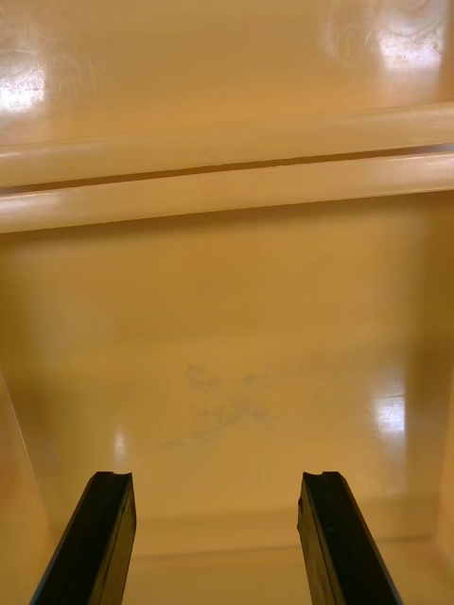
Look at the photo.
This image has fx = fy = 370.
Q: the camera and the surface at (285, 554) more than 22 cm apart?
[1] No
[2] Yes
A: 2
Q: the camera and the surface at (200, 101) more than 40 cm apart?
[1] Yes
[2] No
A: 2
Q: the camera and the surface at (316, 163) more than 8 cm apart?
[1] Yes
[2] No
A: 1
